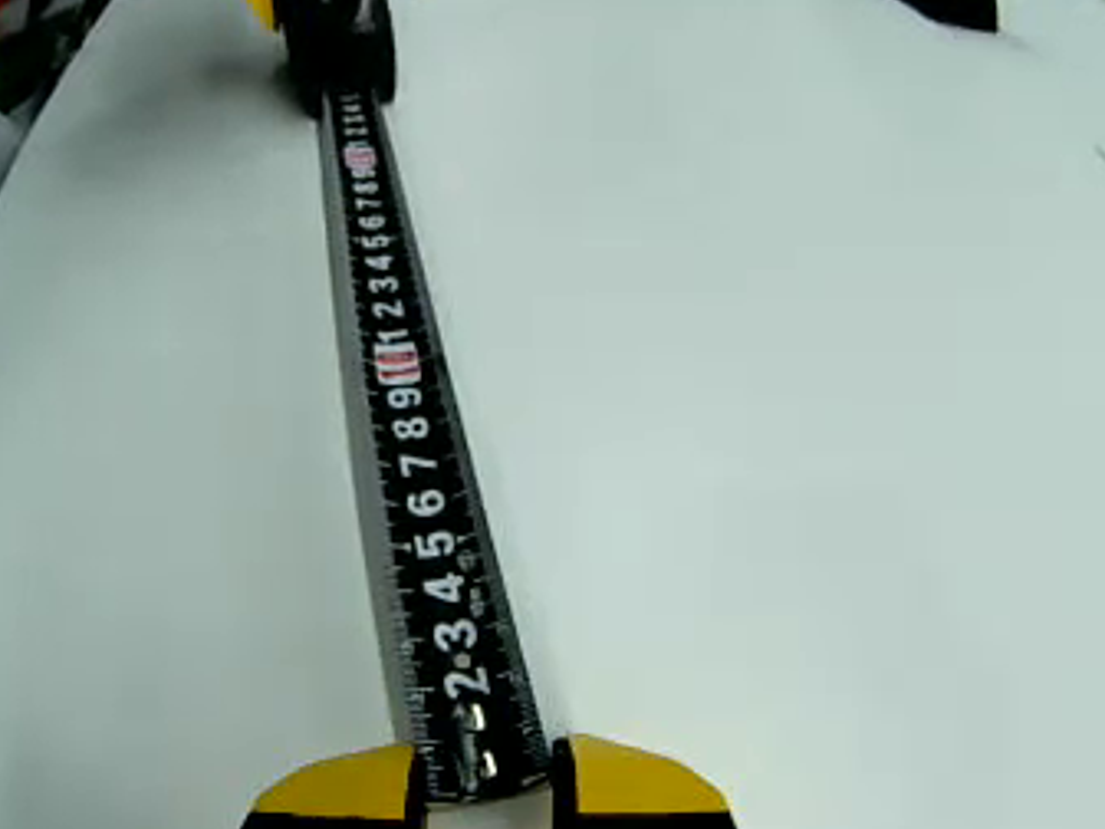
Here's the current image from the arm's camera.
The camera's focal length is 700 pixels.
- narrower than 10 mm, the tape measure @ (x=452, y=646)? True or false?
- false
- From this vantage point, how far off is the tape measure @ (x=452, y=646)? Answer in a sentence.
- From the viewpoint of this photo, the tape measure @ (x=452, y=646) is 129 mm away.
